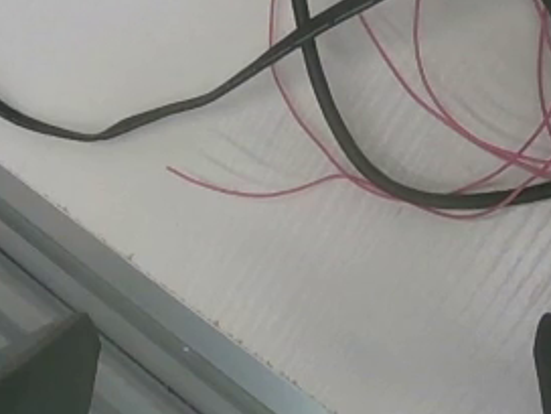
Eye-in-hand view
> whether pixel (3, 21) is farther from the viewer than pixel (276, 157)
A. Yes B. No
A
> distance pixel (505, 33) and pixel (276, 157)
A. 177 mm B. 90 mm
B
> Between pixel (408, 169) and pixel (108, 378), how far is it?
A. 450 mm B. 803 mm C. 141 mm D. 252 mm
C
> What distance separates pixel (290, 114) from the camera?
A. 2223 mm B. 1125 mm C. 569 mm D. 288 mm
D
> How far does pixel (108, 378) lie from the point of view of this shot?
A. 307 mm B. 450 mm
A
